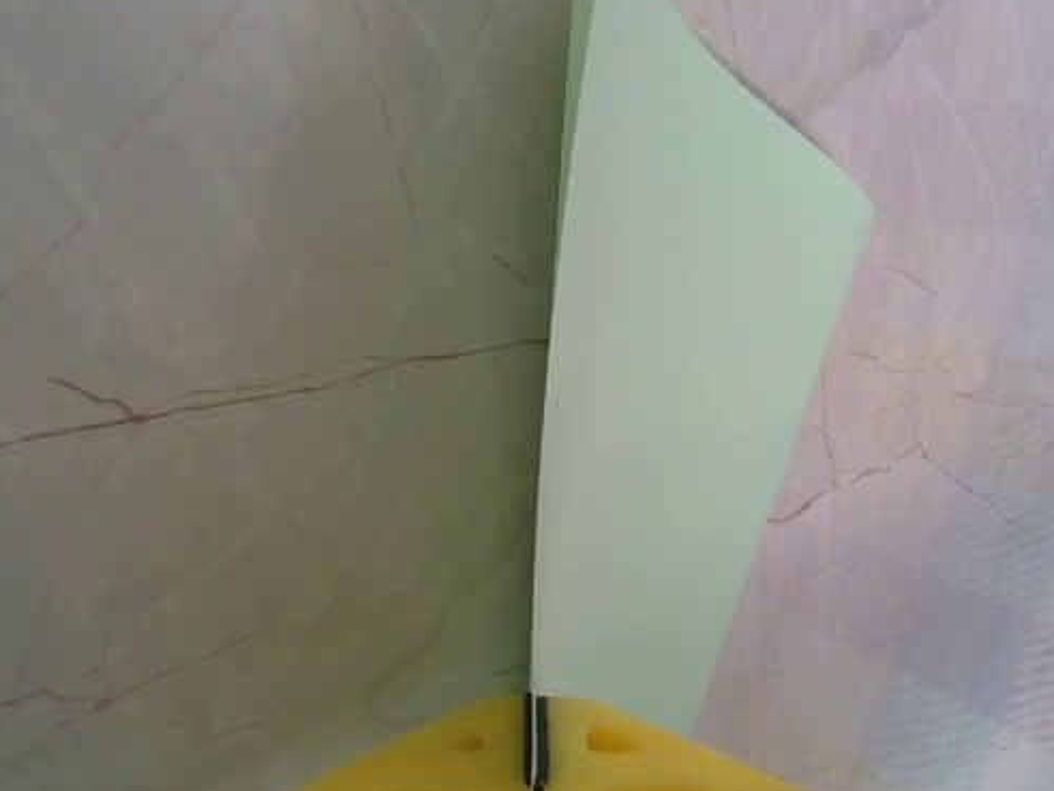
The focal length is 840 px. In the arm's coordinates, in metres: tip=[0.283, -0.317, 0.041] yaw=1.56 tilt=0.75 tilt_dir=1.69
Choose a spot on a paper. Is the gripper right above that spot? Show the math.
Paper: at (712, 232)
Going straight down, the gripper lands at: (419, 654)
Error right in the picture ~ 0.051 m
Error up in the picture ~ 0.049 m
Picture right, in the arm's axes = (cos(yaw), sin(yaw)) = (cos(1.56), sin(1.56)) = (0.011, 1.000)
Picture up, in the arm's axes = (-sin(yaw), cos(yaw)) = (-1.000, 0.011)
Move = error right * picture right + error up * picture up = 0.051 * (0.011, 1.000) + 0.049 * (-1.000, 0.011) = (-0.048, 0.052) m
Goal = tip + move = (0.283, -0.317) + (-0.048, 0.052) = (0.235, -0.265) m
Length of the move = sqrt((-0.048)**2 + 0.052**2) = 0.071 m
Lined up (within 0.02 m)? 0.071 >= 0.02, so no
